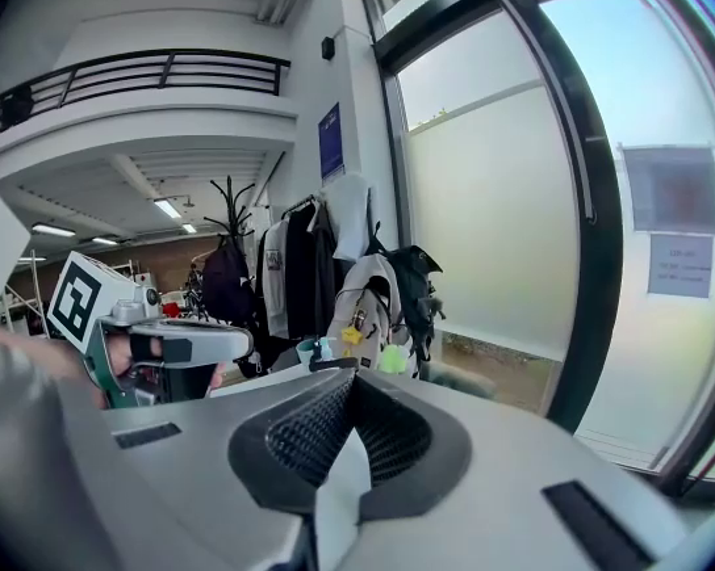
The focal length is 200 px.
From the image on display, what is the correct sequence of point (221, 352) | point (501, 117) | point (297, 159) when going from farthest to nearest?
1. point (297, 159)
2. point (501, 117)
3. point (221, 352)

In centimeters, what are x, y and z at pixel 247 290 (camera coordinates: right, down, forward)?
(-65.1, 3.6, 108.7)

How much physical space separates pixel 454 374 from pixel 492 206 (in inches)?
45.65

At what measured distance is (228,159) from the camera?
215.7 centimetres

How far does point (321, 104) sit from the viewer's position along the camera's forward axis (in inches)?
45.69

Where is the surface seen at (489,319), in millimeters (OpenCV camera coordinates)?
(675, 181, 898)

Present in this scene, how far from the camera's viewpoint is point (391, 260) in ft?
2.569

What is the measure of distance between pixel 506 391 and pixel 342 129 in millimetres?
2238

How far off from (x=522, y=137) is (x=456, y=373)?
1.478 m

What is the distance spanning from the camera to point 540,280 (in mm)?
668

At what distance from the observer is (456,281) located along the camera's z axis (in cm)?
102.2

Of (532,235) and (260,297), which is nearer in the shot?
(532,235)

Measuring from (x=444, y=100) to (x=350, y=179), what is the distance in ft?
2.539

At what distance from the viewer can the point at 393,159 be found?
108.8 cm

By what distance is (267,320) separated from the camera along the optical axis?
1244mm

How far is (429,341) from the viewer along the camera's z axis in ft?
2.663

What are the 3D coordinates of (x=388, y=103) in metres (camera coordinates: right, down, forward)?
(0.204, -1.195, 0.994)

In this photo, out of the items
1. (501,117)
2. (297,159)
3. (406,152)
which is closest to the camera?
(501,117)

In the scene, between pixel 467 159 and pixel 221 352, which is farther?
pixel 467 159

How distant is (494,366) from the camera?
1514 millimetres

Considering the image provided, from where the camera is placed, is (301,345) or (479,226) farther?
(479,226)

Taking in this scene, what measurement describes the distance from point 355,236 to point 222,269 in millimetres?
780

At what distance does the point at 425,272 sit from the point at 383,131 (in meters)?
0.945
